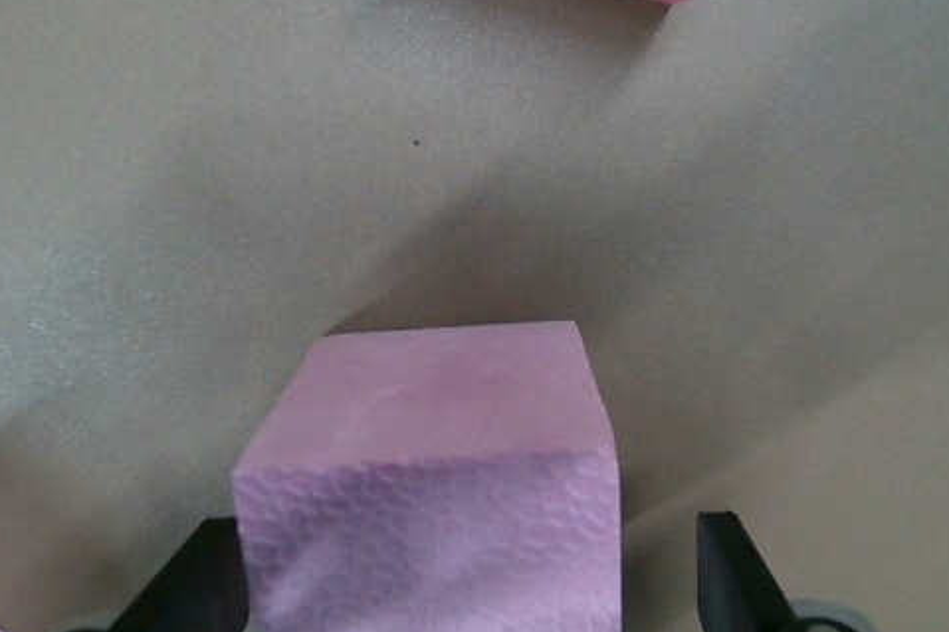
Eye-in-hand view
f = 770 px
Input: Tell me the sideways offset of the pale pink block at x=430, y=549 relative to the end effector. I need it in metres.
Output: 0.004 m left
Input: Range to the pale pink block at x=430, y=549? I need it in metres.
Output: 0.117 m
